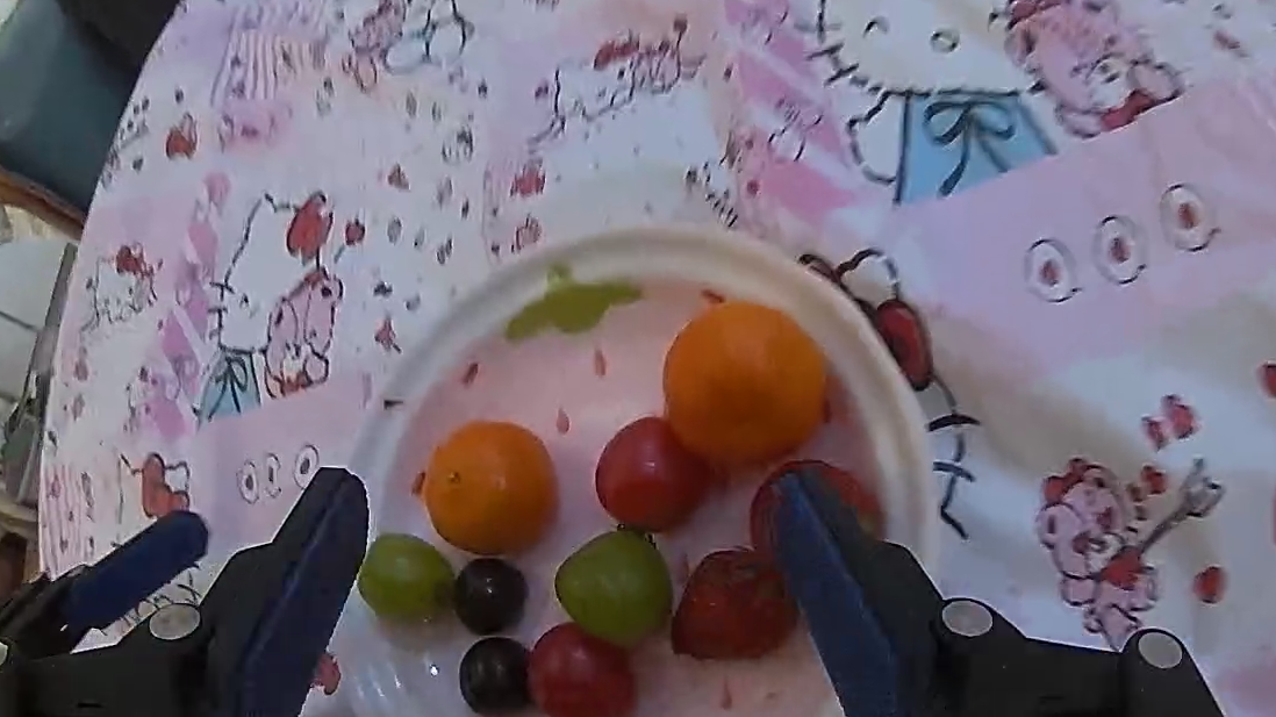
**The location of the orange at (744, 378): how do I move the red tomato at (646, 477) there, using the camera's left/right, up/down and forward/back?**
2.2 centimetres to the right / 3.0 centimetres up / 2.0 centimetres back

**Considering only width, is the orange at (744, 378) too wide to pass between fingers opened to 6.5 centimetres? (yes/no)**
no

